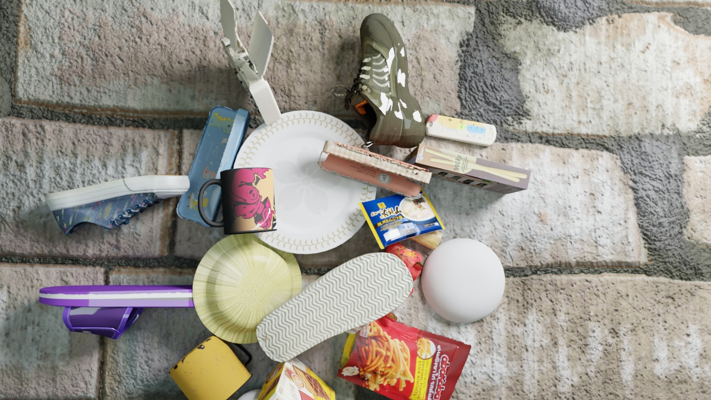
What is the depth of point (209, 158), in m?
0.826
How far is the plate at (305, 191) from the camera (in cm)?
86.4
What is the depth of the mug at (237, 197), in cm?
79.9
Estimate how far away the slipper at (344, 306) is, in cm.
81.8
